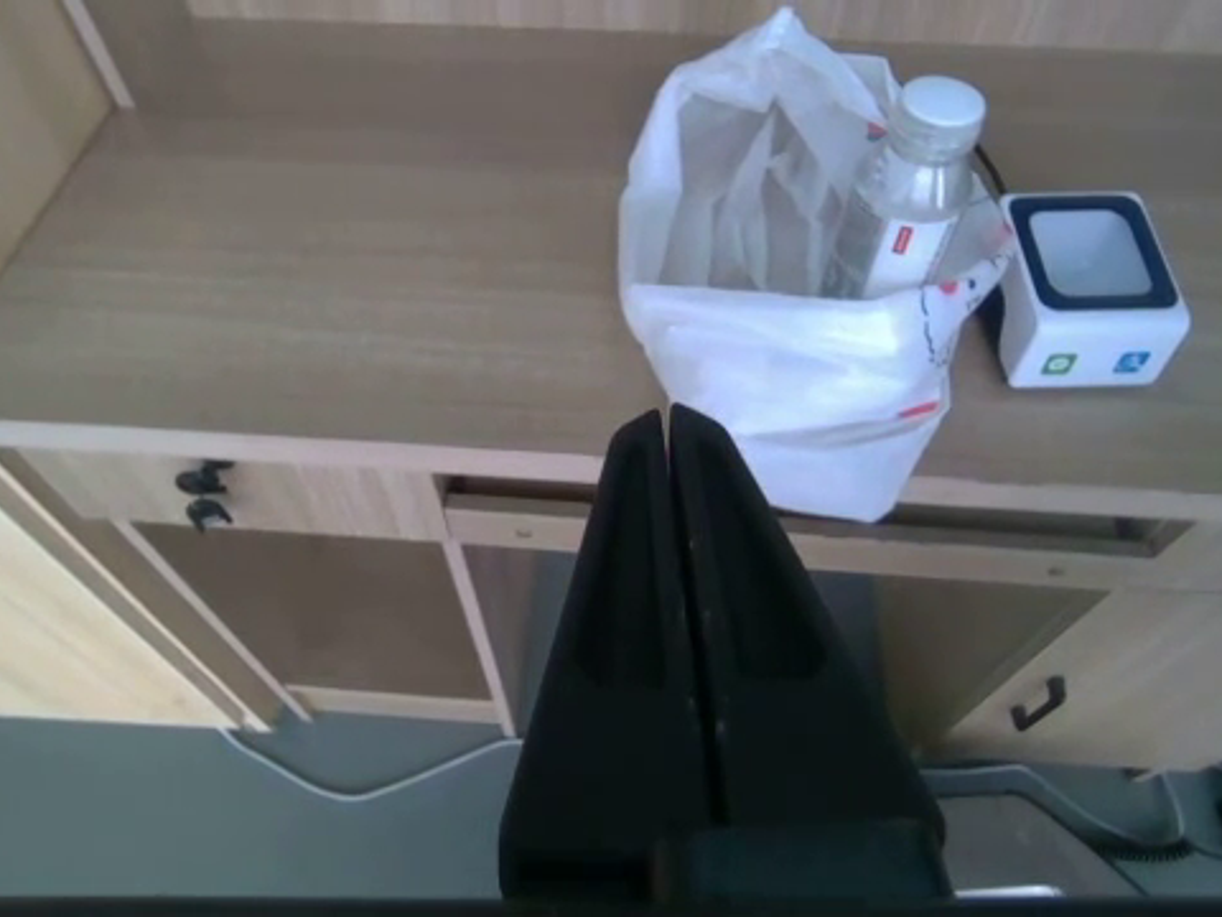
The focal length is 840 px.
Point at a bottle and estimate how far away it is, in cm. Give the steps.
Position in the image: (915, 174)
Edges: (856, 169), (956, 220)
Size in the image = √((956 - 856)² + (220 - 169)²) = 112 px
Actual size ≈ 5.3 cm
Distance = focal length · actual size / size in the image = 840 · 5.3 / 112 = 39.8 cm
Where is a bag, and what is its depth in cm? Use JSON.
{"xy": [818, 373], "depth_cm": 40.8}
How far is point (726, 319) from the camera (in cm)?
41.7
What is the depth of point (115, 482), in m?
0.559
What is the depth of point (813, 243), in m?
0.560
